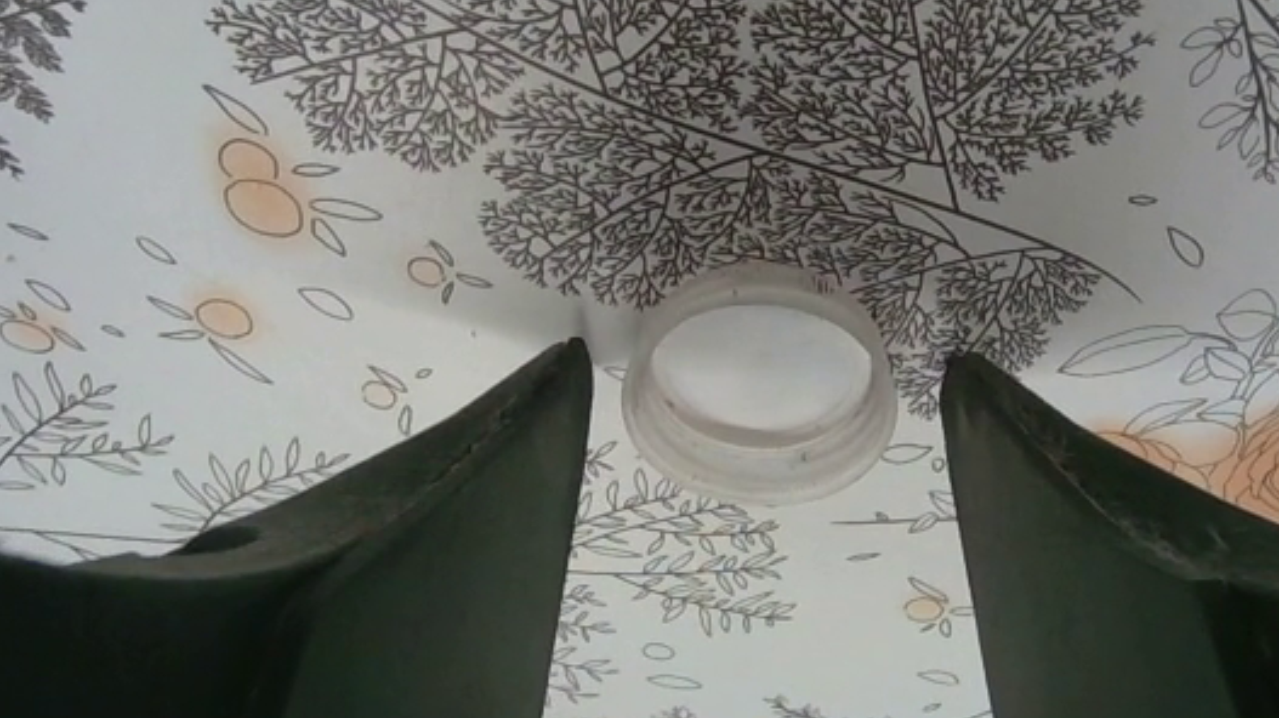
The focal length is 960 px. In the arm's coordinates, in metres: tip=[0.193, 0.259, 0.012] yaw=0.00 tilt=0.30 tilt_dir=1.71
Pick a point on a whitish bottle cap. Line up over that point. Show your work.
Whitish bottle cap: at (760, 379)
Spot straight below the gripper: (766, 353)
Error right in the image ≈ -0.001 m
Error up in the image ≈ -0.006 m
Image right, in the arm's axes = (cos(yaw), sin(yaw)) = (cos(0.00), sin(0.00)) = (1.000, 0.000)
Image up, in the arm's axes = (-sin(yaw), cos(yaw)) = (0.000, 1.000)
Move = error right · image right + error up · image up = -0.001 · (1.000, 0.000) + (-0.006) · (0.000, 1.000) = (-0.001, -0.006) m
Goal = tip + move = (0.193, 0.259) + (-0.001, -0.006) = (0.192, 0.253) m
Length of the move = √((-0.001)² + (-0.006)²) = 0.006 m
Lined up already (within 0.02 m)? 0.006 < 0.02, so yes
